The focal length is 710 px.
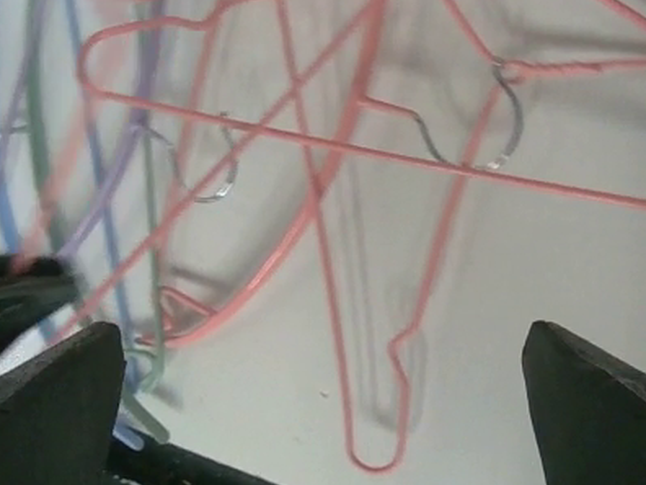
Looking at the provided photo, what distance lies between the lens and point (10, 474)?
95 mm

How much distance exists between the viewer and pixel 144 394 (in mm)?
491

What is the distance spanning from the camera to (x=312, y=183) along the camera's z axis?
1.324ft

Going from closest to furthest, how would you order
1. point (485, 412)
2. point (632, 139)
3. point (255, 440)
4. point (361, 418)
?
point (632, 139)
point (485, 412)
point (361, 418)
point (255, 440)

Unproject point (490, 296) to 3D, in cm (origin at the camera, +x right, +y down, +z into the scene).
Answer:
(8.6, 2.8, 36.1)

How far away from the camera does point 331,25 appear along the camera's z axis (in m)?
0.385

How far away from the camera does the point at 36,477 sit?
0.104 meters

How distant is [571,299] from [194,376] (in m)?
0.248

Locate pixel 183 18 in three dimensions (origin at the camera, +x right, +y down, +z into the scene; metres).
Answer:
(-0.085, -0.137, 0.433)

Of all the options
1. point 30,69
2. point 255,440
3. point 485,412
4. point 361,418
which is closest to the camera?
point 485,412

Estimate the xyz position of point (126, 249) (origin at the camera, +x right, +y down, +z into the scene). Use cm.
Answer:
(-13.4, 0.5, 48.1)

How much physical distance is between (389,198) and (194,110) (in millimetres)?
140

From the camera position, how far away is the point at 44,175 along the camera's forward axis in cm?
51.0

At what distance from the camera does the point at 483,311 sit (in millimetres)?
364

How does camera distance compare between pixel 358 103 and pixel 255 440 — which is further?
pixel 255 440

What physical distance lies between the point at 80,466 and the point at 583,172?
27.6 centimetres

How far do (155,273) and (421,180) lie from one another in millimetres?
198

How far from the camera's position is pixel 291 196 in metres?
0.411

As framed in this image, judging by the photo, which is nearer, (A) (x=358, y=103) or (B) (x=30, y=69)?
(A) (x=358, y=103)

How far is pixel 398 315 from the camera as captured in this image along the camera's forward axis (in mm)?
387

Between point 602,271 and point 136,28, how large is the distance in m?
0.317

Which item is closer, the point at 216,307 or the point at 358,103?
the point at 358,103

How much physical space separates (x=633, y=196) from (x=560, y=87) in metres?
0.061
